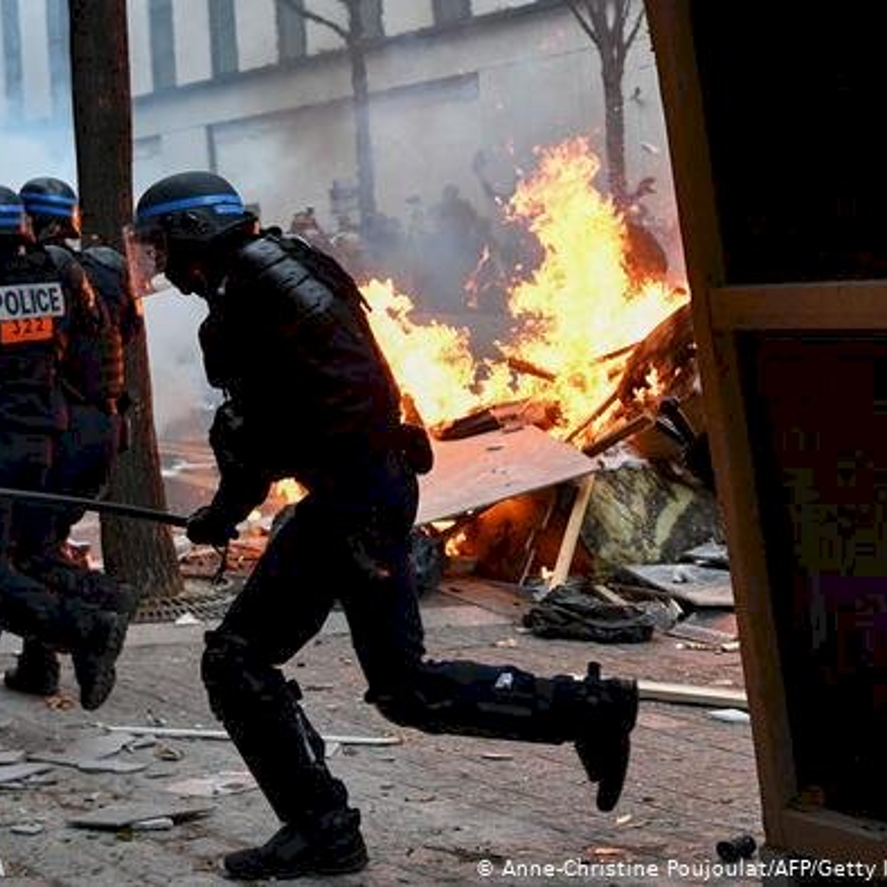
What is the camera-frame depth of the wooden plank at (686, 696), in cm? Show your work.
Edge pixels: (638, 690), (747, 701)
Actual size parallel to the image plane ≈ 39.2 cm
Apparent size = √((747 − 638)² + (701 − 690)²) = 110 px
Focal length ≈ 1870 px
Depth = focal length × actual size ÷ apparent size = 1870 × 39.2 ÷ 110 = 666.4 cm
